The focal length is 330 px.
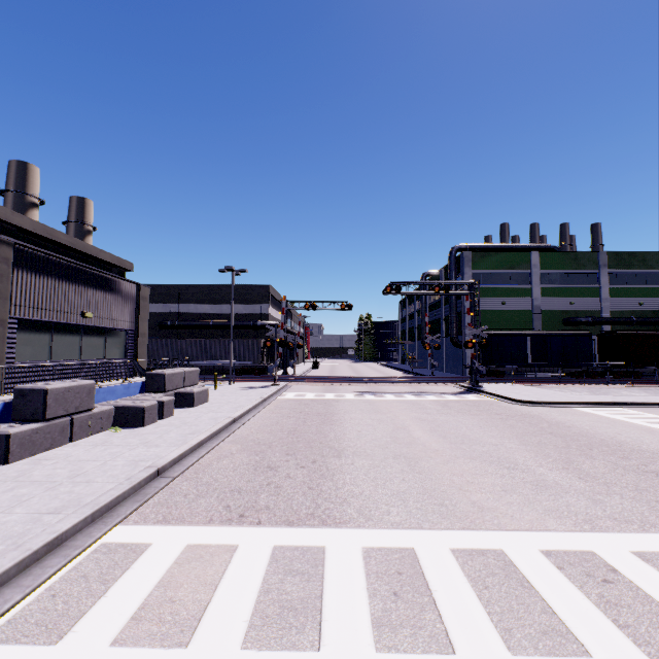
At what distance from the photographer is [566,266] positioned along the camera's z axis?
3944 cm

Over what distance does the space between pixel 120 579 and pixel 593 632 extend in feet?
19.2

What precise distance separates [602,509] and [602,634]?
3.84m

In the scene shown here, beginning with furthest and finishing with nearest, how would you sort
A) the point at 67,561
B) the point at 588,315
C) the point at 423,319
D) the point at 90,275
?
the point at 423,319, the point at 588,315, the point at 90,275, the point at 67,561

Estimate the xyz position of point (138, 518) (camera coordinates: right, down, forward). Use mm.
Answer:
(-3560, 3521, 6141)

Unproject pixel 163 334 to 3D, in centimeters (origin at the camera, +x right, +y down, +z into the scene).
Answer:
(-2014, 56, 3991)

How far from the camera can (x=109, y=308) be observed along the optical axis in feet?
51.9

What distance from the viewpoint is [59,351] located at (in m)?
13.1

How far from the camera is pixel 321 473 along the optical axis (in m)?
8.48

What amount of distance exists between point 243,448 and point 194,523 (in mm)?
4638

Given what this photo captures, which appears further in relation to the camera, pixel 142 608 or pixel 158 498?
pixel 158 498

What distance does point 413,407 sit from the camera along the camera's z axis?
18656 mm

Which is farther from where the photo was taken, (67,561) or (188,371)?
(188,371)

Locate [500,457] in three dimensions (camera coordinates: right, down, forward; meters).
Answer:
(5.10, 3.81, 9.80)

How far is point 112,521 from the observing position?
589 centimetres

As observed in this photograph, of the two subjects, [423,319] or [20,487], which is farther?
[423,319]

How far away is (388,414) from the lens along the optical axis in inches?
648

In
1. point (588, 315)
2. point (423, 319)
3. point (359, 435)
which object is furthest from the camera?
point (423, 319)

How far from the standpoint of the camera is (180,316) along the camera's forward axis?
40.0m

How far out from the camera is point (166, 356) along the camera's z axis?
35.0m

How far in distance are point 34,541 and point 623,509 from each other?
10.4 meters

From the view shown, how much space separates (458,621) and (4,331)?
1411 cm

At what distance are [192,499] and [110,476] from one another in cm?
218
